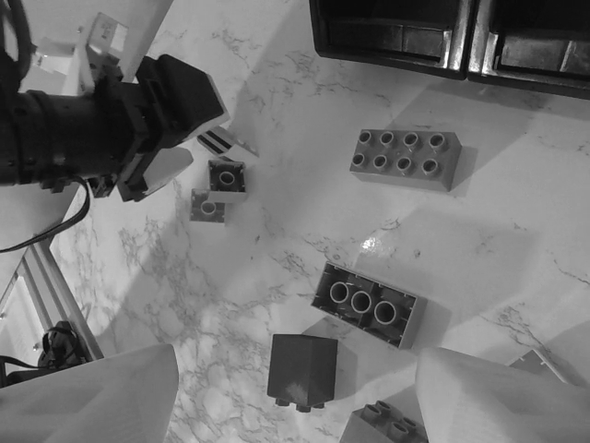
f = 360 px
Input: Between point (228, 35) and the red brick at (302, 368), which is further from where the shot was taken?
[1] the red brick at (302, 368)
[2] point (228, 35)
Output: [2]
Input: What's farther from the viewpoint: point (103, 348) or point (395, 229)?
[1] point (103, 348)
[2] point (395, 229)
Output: [1]
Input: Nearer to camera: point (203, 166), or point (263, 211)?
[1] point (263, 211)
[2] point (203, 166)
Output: [1]
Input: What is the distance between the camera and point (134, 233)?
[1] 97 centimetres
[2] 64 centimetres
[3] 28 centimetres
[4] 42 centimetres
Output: [4]
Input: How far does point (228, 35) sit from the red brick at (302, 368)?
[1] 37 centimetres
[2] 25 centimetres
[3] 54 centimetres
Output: [1]
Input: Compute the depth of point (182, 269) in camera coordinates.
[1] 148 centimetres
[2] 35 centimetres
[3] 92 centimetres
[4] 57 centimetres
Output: [2]
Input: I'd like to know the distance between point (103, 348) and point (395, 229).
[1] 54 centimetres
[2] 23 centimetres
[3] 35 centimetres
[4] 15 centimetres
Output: [3]
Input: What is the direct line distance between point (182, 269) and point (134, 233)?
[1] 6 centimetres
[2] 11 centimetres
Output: [2]
